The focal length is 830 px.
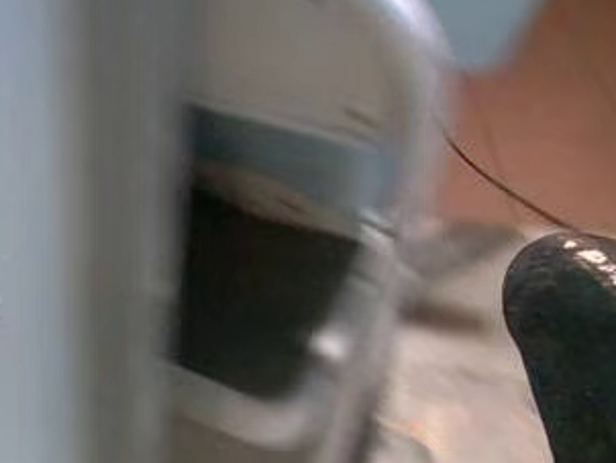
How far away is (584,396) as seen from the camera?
9.0cm

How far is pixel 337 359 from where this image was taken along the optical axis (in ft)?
1.798

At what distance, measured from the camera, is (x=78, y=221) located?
267mm

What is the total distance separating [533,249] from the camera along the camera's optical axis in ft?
0.329

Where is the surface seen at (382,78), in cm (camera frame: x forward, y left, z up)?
(36.7, -3.1, 6.7)

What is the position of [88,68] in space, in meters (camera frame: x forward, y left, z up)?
(0.230, 0.064, 0.047)

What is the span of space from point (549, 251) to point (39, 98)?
17.7 centimetres

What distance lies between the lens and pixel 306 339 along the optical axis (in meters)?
0.553

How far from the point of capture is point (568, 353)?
0.303 ft

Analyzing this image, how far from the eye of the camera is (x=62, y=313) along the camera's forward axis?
0.294m

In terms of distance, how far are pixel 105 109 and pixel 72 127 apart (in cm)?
1.2

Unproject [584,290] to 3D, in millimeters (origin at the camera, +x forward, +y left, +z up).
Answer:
(90, -28, -6)

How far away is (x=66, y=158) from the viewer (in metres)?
0.249

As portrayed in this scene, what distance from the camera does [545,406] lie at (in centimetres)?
9.8
